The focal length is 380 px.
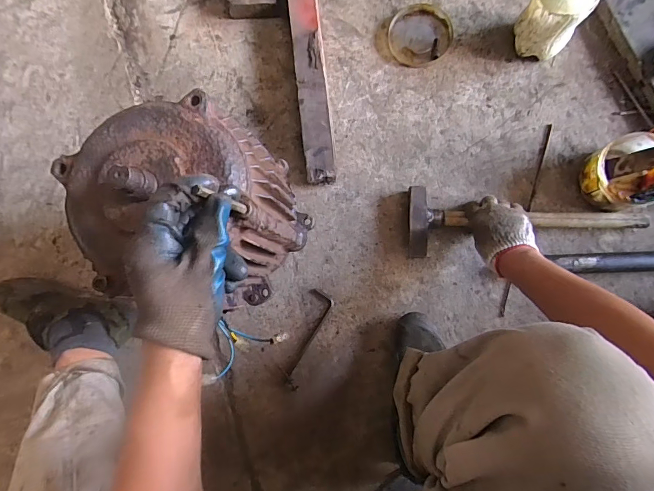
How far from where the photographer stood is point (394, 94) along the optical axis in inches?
27.41

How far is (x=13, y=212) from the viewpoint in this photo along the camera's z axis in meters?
0.750

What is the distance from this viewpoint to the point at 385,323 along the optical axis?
659 millimetres

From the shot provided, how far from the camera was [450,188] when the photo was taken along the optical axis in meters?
0.668

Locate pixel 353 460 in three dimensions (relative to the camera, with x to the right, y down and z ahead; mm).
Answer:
(47, 364, 643)

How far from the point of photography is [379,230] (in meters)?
0.673

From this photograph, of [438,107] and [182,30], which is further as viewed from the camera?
[182,30]

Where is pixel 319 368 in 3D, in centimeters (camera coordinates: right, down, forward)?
(-1.2, 21.4, 66.3)

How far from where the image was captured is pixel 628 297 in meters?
0.617

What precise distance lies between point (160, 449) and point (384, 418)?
0.444 m

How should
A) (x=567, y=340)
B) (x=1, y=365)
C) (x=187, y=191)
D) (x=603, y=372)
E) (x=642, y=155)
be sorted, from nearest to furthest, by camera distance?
1. (x=603, y=372)
2. (x=567, y=340)
3. (x=187, y=191)
4. (x=642, y=155)
5. (x=1, y=365)

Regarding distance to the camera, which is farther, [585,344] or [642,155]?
[642,155]

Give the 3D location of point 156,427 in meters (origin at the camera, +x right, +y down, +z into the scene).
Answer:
(-0.123, 0.132, 0.284)

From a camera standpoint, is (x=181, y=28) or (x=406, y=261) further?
(x=181, y=28)

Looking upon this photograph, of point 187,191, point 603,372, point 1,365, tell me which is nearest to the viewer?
point 603,372

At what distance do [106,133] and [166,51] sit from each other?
0.460 m

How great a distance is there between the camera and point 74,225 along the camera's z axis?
1.273 ft

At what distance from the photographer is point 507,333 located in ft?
0.922

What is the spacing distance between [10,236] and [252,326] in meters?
0.489

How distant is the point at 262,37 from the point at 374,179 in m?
0.350

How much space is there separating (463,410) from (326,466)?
0.453m

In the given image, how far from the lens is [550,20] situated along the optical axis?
560mm

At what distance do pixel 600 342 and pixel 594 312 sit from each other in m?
0.171
